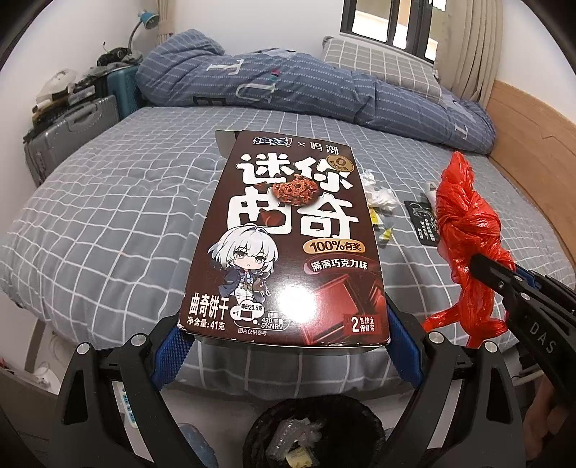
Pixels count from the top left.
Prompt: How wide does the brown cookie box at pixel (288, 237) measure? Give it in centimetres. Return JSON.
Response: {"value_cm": 8.8}

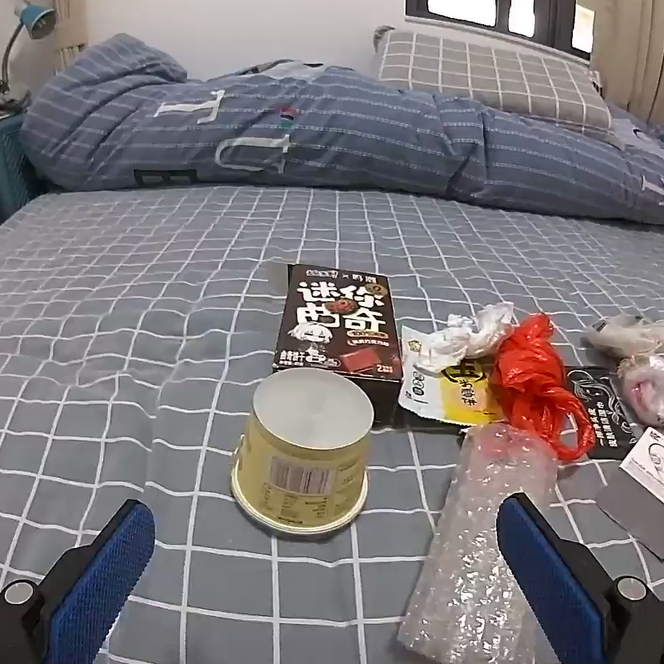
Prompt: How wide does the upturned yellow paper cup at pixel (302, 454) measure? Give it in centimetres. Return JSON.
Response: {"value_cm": 7.1}

